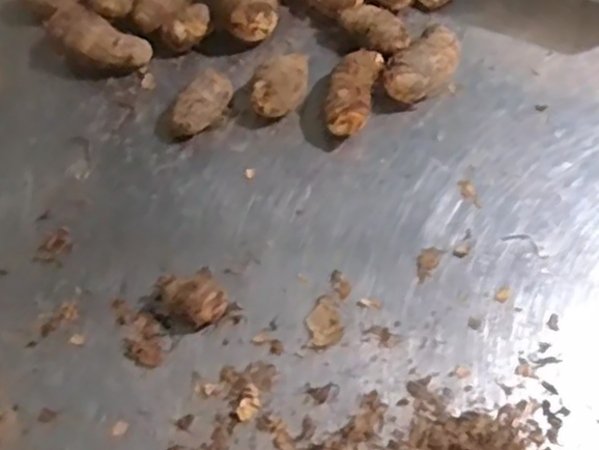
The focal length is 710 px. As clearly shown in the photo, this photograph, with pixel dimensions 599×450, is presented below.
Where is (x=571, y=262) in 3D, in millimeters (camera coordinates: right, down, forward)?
(218, 30, 562)

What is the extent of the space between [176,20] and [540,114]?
1.092 feet

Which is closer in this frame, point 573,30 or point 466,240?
point 466,240

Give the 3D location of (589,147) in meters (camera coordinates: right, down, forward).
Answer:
(0.250, -0.067, 0.602)

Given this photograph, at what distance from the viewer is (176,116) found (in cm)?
60.4

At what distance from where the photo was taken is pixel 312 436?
0.52m

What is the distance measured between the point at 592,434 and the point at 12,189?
0.50 metres

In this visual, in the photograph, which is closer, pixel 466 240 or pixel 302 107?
pixel 466 240

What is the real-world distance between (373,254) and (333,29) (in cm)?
22.0

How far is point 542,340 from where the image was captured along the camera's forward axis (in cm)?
53.8

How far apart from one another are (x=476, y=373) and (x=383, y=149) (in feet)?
0.67

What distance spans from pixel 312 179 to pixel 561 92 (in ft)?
0.78

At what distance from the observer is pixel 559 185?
58.9 centimetres

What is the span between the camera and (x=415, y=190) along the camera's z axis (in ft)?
1.95

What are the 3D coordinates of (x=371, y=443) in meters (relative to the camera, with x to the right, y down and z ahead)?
(0.052, 0.158, 0.517)

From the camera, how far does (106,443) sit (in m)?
0.53

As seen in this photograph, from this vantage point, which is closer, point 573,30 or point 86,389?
point 86,389

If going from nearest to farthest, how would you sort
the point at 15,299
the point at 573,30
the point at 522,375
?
the point at 522,375 < the point at 15,299 < the point at 573,30

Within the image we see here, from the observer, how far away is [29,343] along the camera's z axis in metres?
0.57

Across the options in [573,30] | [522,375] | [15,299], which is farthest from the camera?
[573,30]

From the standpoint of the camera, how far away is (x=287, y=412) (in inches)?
20.89

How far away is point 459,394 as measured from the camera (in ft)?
1.72

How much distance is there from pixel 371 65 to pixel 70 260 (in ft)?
0.98
